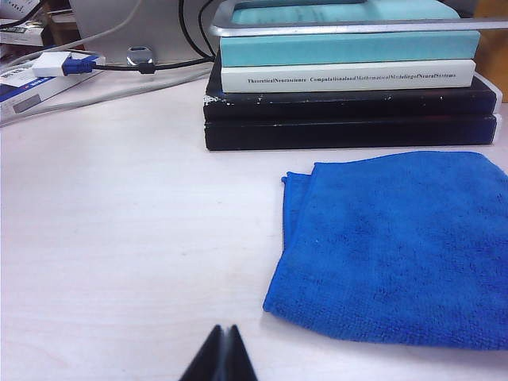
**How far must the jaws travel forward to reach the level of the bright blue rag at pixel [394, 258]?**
Still 111 millimeters.

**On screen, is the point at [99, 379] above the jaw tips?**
Nope.

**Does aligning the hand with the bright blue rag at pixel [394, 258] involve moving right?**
Yep.

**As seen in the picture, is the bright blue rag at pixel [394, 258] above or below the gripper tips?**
The bright blue rag at pixel [394, 258] appears above the gripper tips in the picture.

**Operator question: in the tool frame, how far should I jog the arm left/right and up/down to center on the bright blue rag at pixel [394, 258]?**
Shift 92 millimeters right and 74 millimeters down.

